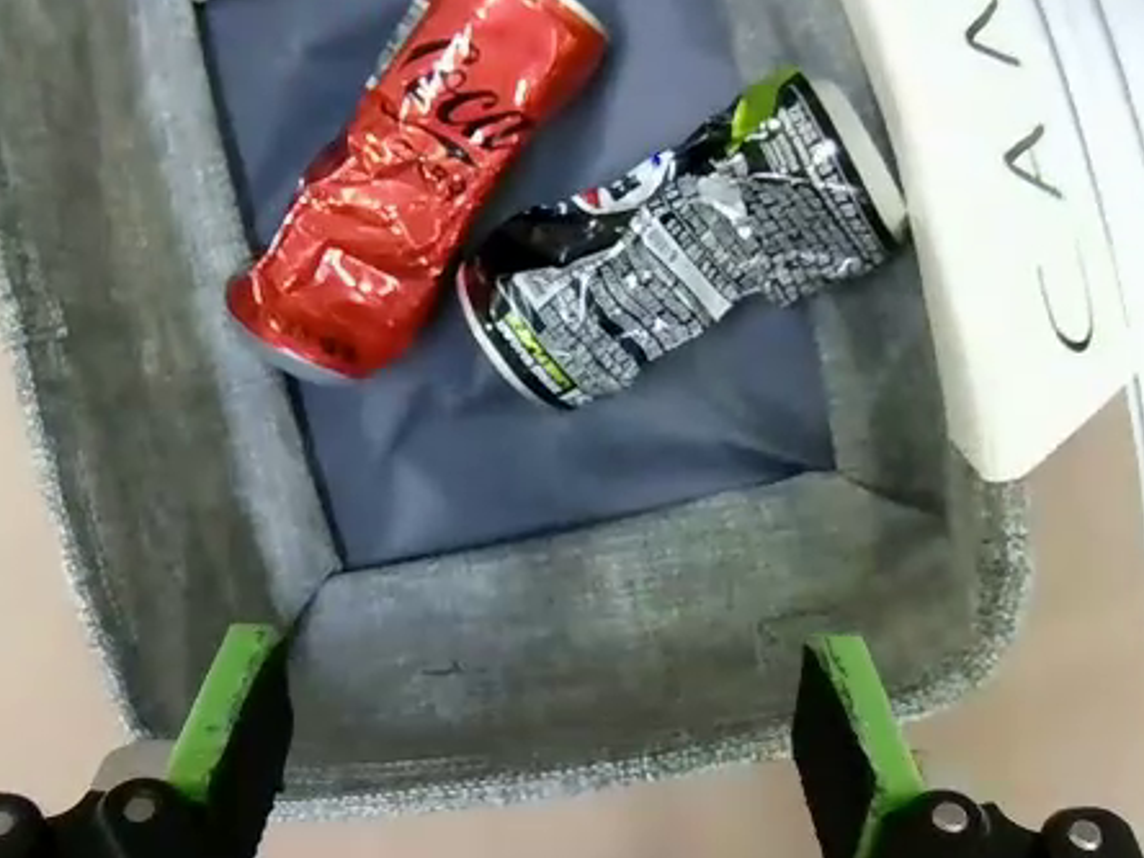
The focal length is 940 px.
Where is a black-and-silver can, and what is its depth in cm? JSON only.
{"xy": [686, 246], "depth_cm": 22.3}
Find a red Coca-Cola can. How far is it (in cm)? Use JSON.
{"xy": [410, 158], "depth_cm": 23.7}
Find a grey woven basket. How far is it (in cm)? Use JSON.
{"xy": [119, 256], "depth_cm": 26.9}
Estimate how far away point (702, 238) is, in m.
0.22
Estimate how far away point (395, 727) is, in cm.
25.4
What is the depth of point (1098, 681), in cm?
24.0
